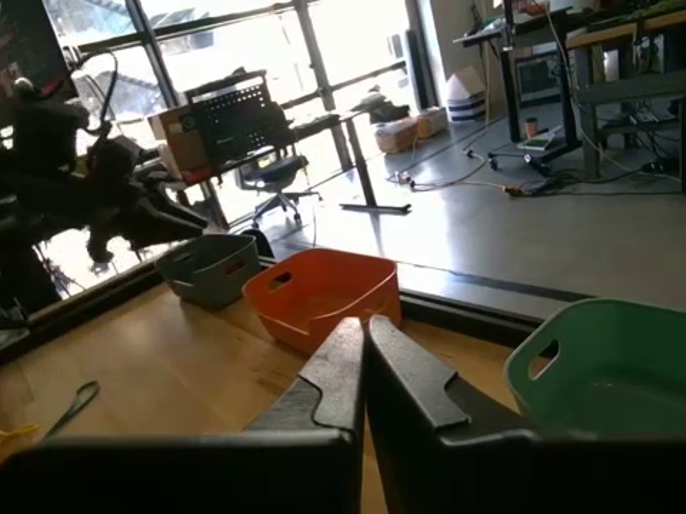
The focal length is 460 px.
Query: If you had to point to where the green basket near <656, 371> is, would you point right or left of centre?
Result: right
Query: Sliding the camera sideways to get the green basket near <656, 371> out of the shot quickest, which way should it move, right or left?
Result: left
